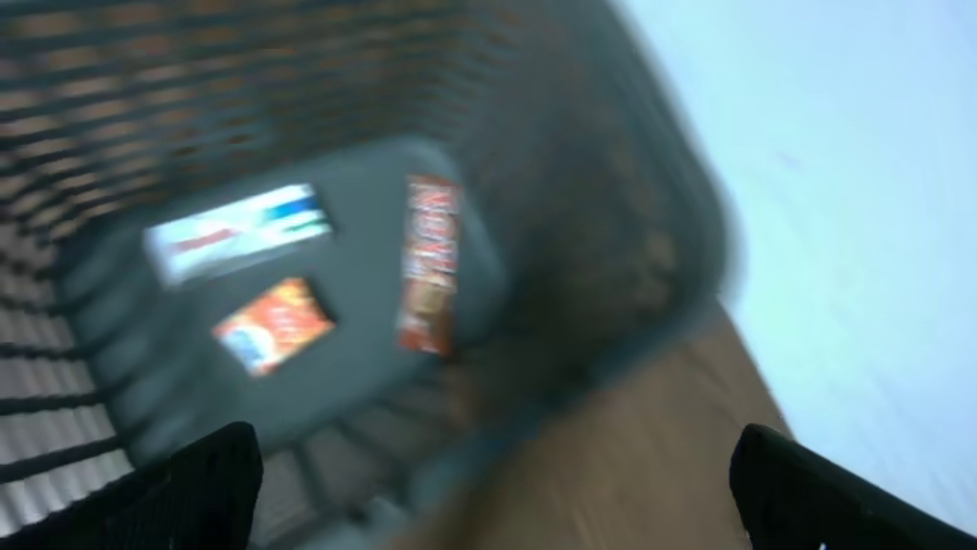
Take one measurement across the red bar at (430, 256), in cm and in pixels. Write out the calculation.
Real span ≈ 17.7 cm
Edge pixels: (426, 350), (435, 176)
Apparent span = sqrt((435 - 426)^2 + (350 - 176)^2) = 174 px
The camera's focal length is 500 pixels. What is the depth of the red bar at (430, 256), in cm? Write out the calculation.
Distance = focal length * real span / apparent span = 500 * 17.7 / 174 = 50.9 cm
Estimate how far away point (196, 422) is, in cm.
39.1
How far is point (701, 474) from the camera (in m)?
0.598
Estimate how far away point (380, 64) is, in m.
0.386
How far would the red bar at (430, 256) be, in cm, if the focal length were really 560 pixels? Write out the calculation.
Distance = focal length * real span / apparent span = 560 * 17.7 / 174 = 57.0 cm
